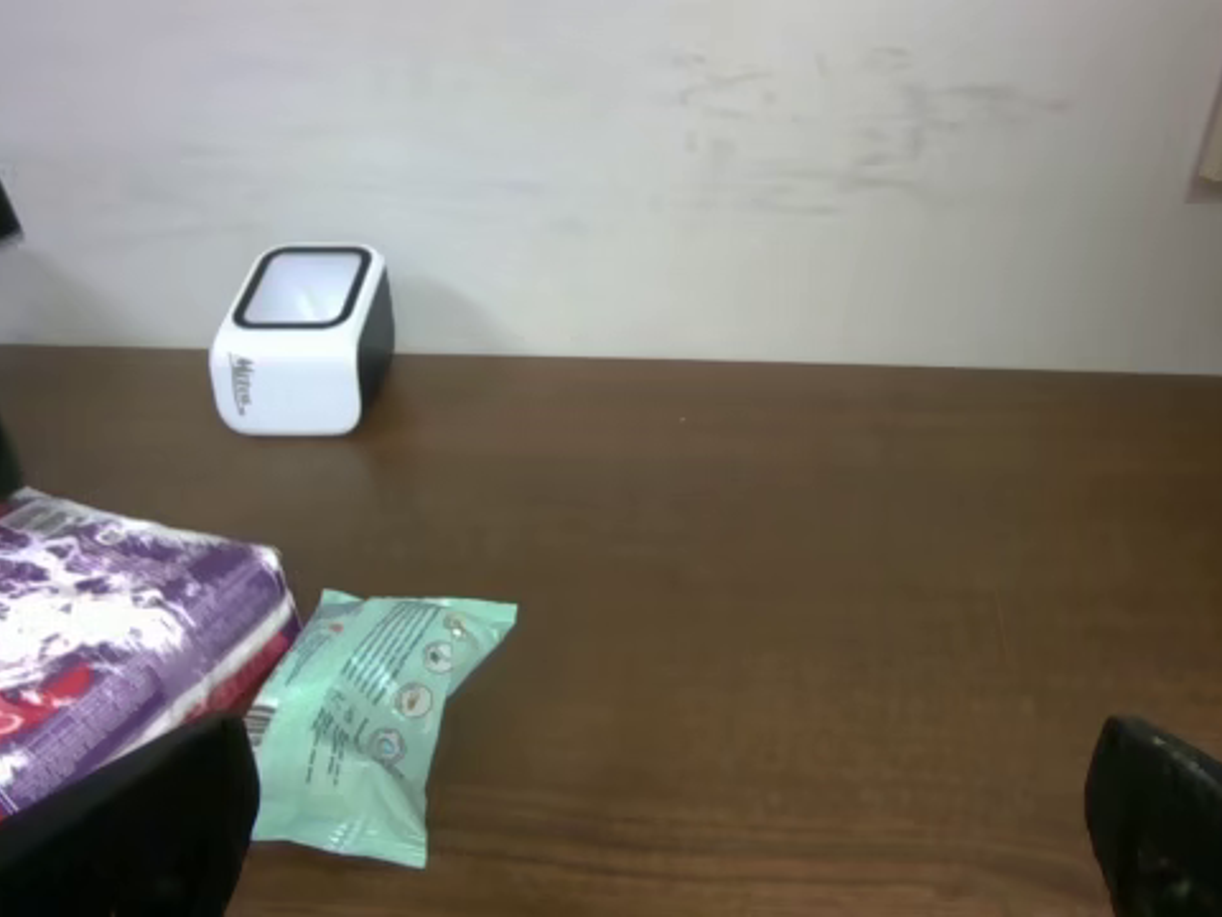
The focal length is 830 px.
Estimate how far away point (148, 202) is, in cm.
58.8
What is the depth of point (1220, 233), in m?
0.56
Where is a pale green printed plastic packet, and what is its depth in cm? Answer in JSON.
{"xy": [344, 717], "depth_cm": 26.2}
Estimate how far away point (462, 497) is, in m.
0.46
